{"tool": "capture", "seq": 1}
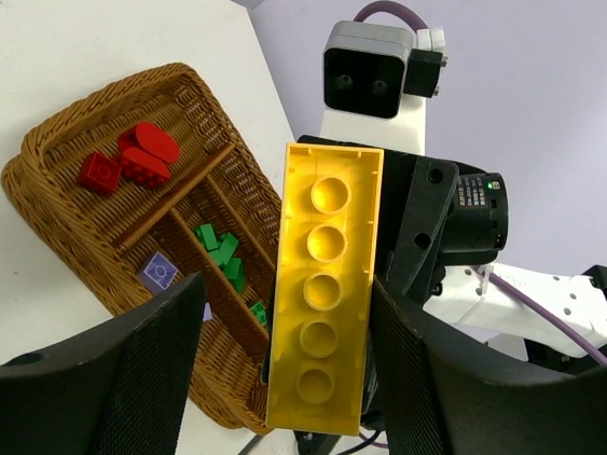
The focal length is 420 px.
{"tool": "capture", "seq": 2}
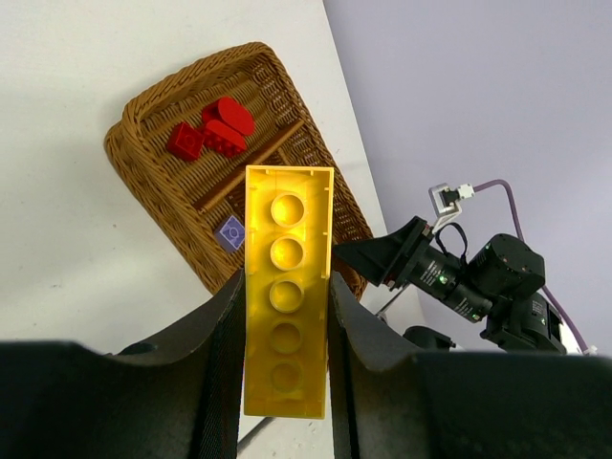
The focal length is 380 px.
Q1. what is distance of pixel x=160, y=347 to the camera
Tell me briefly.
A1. 7.6 cm, roughly.

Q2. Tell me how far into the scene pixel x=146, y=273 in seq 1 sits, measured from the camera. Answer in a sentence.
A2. It's roughly 43.7 cm from the lens.

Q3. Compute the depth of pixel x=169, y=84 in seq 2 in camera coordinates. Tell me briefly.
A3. Looks like 38.1 cm.

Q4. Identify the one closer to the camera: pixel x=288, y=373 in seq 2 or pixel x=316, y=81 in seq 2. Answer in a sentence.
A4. It's pixel x=288, y=373 in seq 2.

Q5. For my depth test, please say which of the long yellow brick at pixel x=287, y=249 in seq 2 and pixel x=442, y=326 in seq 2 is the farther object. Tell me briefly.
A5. Pixel x=442, y=326 in seq 2, by depth.

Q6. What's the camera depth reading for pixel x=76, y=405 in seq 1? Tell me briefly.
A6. Approximately 6.4 cm.

